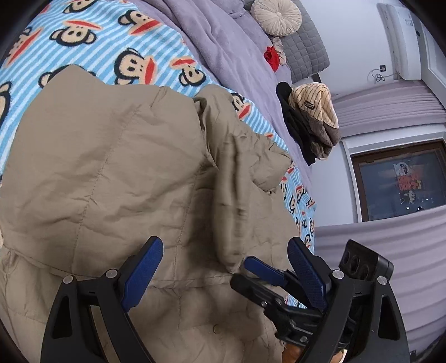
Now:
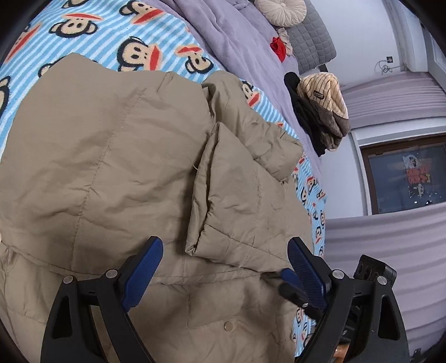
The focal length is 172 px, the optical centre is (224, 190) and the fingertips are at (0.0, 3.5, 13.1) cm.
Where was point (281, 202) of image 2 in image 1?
[267, 211]
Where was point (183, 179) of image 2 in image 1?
[176, 191]
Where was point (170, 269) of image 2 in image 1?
[162, 273]
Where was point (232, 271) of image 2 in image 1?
[220, 277]
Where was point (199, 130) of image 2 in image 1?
[190, 145]
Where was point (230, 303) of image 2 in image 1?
[219, 307]
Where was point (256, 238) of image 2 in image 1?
[244, 245]
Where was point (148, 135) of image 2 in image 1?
[143, 150]
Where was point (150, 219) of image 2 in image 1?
[144, 227]
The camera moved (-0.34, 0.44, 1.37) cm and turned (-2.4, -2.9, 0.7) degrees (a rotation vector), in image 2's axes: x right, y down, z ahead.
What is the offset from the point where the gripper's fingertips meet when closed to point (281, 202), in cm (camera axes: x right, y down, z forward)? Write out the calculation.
Same point in image 1: (267, 211)
Lens distortion: small
Corrected for the turn = (267, 211) rotated by (2.4, 2.9, -0.7) degrees = (276, 203)
Parallax in x = 276 − 281 = -5 px, too small to triangulate
Estimated depth ≈ 27.1 cm
Right of the camera ≈ 9.2 cm
Down from the camera ≈ 1.8 cm
Offset = (right, down, depth) − fingertips = (9.2, 1.8, 27.1) − (0.0, 3.5, 13.1) = (9.2, -1.7, 14.0) cm
Would closing now pinch that exact spot? no
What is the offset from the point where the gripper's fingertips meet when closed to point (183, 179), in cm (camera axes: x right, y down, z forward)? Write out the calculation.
Same point in image 1: (176, 191)
Lens distortion: small
Corrected for the turn = (176, 191) rotated by (2.4, 2.9, -0.7) degrees = (185, 184)
Parallax in y = 184 − 179 = 5 px, too small to triangulate
Estimated depth ≈ 15.4 cm
Right of the camera = (x − centre x) × depth / focal length = (183 − 224) × 15.4 / 172 = -3.7 cm
Down from the camera = (y − centre y) × depth / focal length = (179 − 190) × 15.4 / 172 = -1.0 cm
Offset = (right, down, depth) − fingertips = (-3.7, -1.0, 15.4) − (0.0, 3.5, 13.1) = (-3.7, -4.5, 2.3) cm
Would closing now pinch that exact spot? no
